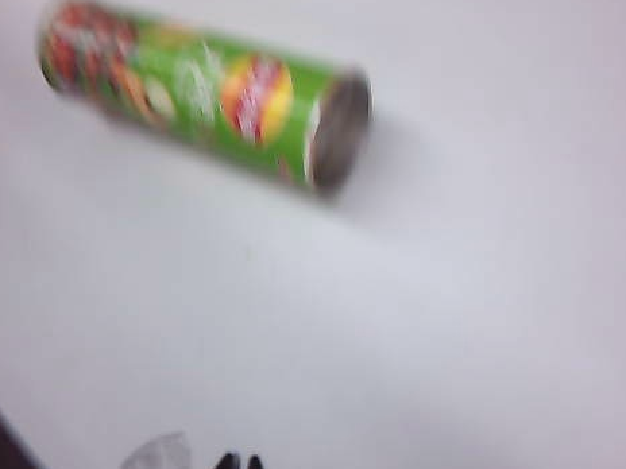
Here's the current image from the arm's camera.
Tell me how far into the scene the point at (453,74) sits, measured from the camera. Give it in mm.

369mm.

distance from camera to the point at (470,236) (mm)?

340mm.

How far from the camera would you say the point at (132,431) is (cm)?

36.2cm.

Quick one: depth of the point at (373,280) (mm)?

349mm.

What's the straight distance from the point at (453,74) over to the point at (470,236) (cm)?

10.1cm.

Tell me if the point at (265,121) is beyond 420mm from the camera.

No.

